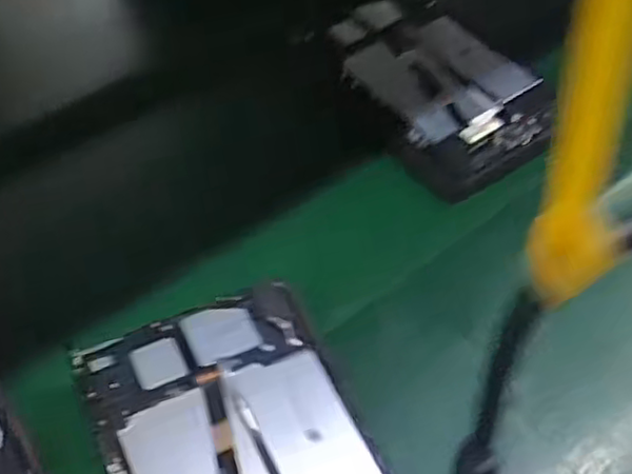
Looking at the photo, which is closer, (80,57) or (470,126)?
(470,126)

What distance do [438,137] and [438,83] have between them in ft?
0.229

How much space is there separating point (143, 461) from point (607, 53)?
389 mm

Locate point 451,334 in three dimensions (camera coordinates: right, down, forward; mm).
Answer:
(96, 69, 497)

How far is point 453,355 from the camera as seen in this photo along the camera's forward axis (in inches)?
19.54

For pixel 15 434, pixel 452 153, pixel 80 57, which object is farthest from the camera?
pixel 80 57

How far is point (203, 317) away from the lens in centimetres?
48.5

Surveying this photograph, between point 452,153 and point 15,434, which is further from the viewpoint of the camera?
point 452,153

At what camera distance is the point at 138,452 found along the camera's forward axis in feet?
1.402

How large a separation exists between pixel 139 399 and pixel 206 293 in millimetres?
104

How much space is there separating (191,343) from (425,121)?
0.276 meters

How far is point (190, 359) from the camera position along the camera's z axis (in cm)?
46.7

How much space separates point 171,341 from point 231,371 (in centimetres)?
4.8

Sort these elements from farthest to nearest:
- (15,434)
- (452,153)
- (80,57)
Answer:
(80,57) → (452,153) → (15,434)

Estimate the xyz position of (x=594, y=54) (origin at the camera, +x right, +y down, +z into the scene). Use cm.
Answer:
(3.8, -2.4, 9.8)

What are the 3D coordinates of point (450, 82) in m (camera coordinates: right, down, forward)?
(0.118, -0.133, 0.643)

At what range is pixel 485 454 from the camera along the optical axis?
0.519 feet

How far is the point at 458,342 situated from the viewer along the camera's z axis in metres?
0.496

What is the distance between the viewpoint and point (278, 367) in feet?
1.516

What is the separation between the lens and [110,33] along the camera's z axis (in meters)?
1.032

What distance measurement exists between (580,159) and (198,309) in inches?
15.91

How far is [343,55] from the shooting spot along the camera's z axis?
686mm
